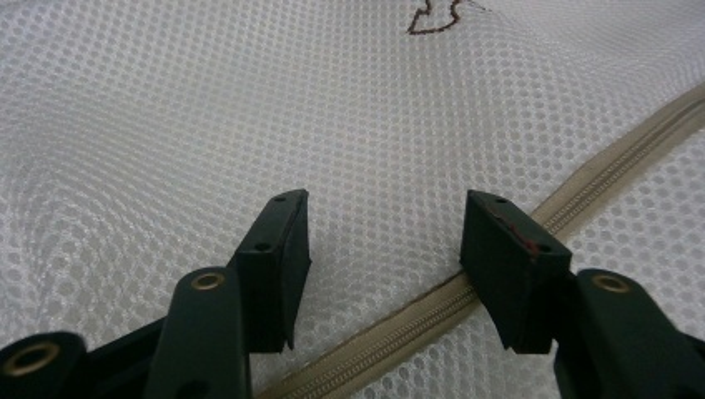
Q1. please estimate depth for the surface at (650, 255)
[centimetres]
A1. 11

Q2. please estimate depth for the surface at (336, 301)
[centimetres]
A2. 10

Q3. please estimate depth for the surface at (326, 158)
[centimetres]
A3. 15

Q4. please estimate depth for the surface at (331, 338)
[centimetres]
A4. 10

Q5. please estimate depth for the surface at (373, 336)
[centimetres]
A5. 10

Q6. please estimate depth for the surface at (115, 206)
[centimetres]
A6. 14

